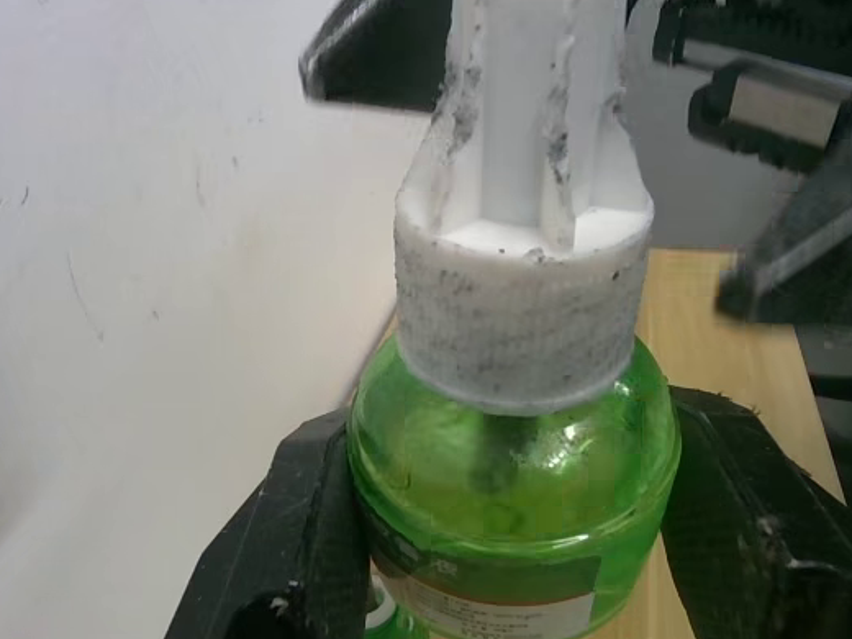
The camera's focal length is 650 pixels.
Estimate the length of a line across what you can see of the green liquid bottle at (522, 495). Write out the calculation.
True size ~ 3.6 cm
Opposite edges: (360, 493), (666, 497)
Apparent size = sqrt((666 - 360)**2 + (497 - 493)**2) = 306 px
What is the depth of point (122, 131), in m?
0.268
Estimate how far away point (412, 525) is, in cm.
7.3
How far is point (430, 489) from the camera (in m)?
0.071
